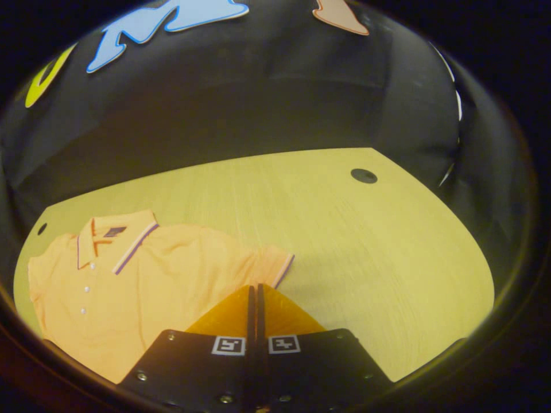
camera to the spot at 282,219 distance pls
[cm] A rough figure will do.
I'd estimate 23 cm.

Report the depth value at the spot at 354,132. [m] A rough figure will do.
It's about 0.39 m away.

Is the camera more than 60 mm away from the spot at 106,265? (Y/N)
Y

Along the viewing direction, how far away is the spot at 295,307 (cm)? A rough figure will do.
I'd say 10 cm.

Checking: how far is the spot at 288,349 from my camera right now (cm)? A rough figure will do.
About 5 cm.

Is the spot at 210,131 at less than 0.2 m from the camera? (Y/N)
N

